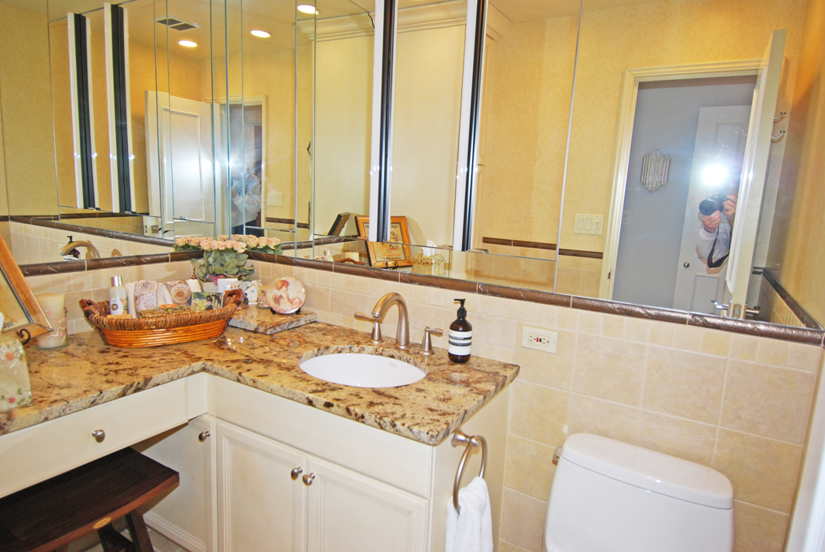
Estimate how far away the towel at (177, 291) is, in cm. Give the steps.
Edge pixels: (165, 294), (191, 294)
Real span: about 9.9 cm
Apparent span = 191 - 165 = 26 px
Focal length: about 480 px
Distance from the camera = focal length * real span / apparent span = 480 * 9.9 / 26 = 182.8 cm
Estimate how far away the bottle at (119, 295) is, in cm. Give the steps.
Edge pixels: (116, 275), (119, 314)
Real span: about 13.4 cm
Apparent span = sqrt((119 - 116)^2 + (314 - 275)^2) = 39 px
Distance from the camera = focal length * real span / apparent span = 480 * 13.4 / 39 = 164.9 cm
